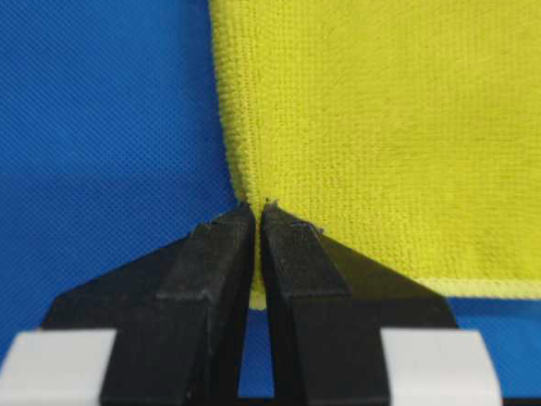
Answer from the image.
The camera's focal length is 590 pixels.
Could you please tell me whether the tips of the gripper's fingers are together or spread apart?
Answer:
Together
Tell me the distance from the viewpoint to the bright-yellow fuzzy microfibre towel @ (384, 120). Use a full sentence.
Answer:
The bright-yellow fuzzy microfibre towel @ (384, 120) has a depth from the camera of 0.17 meters.
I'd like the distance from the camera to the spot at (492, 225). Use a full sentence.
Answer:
Along the camera's viewing axis, the spot at (492, 225) is 0.17 meters out.
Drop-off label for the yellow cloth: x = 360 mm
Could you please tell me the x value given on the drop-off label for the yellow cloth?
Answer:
The x value on the label is 360 mm.
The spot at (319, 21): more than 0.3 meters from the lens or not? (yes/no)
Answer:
no
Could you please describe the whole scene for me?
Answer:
A yellow cloth lies mostly flat on a blue surface. A gripper with black fingers and white parts reaches in from the bottom of the view, with its fingertips at the edge of the cloth.
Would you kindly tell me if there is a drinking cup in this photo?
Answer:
No, there isn't.
